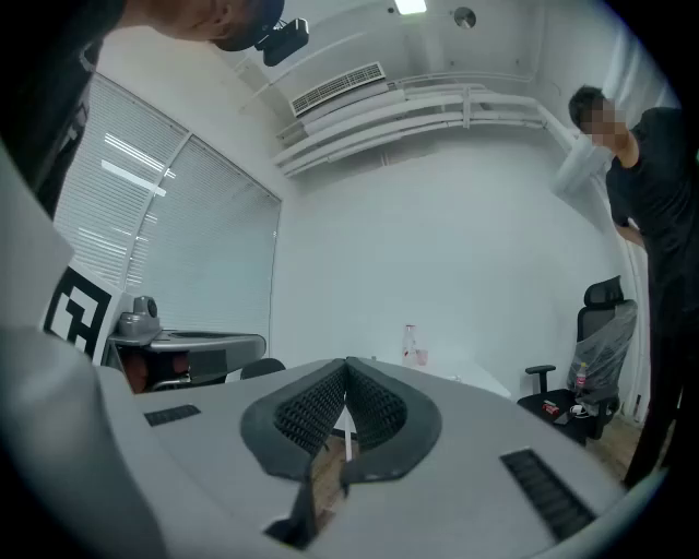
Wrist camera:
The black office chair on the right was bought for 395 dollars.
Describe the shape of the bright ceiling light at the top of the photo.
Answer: Roughly rectangular
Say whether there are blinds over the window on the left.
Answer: Yes, there are blinds.
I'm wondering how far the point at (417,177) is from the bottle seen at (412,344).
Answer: About 1.48 metres
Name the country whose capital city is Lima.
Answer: Peru
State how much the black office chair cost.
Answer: The black office chair cost 395 dollars.
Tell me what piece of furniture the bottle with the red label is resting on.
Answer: The bottle with the red label is on the seat of the black office chair.
